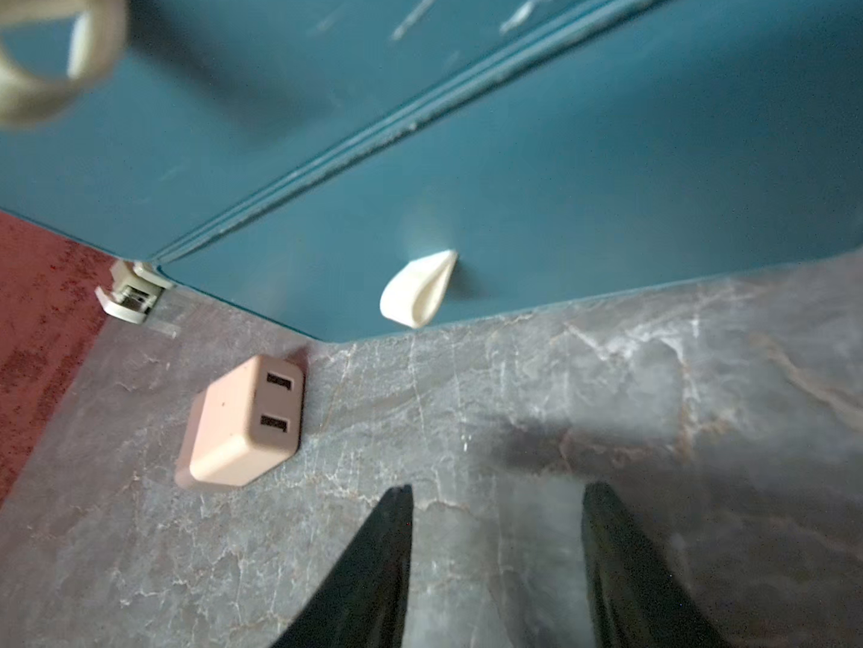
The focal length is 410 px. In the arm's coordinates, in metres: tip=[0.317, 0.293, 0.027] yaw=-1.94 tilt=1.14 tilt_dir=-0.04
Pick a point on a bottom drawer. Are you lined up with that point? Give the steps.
Bottom drawer: at (609, 193)
Where the gripper would land, going straight down: (529, 516)
Gap right in the image ≈ 0.046 m
Gap up in the image ≈ 0.050 m
Image right, in the arm's axes = (cos(yaw), sin(yaw)) = (cos(-1.94), sin(-1.94)) = (-0.361, -0.933)
Image up, in the arm's axes = (-sin(yaw), cos(yaw)) = (0.933, -0.361)
Move = gap right * image right + gap up * image up = 0.046 * (-0.361, -0.933) + 0.050 * (0.933, -0.361) = (0.030, -0.061) m
New position = tip + move = (0.317, 0.293) + (0.030, -0.061) = (0.347, 0.232) m
Distance to move = sqrt(0.030^2 + (-0.061)^2) = 0.068 m
Lined up (within 0.02 m)? 0.068 >= 0.02, so no
